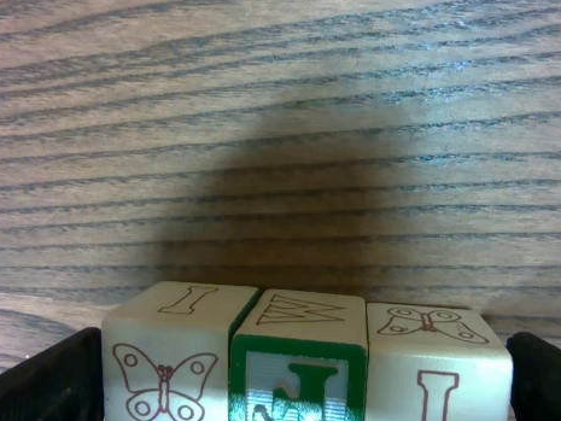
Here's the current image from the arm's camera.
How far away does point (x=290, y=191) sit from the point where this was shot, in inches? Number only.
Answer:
4.4
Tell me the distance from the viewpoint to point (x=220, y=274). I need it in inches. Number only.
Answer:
4.7
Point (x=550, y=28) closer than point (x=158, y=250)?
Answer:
yes
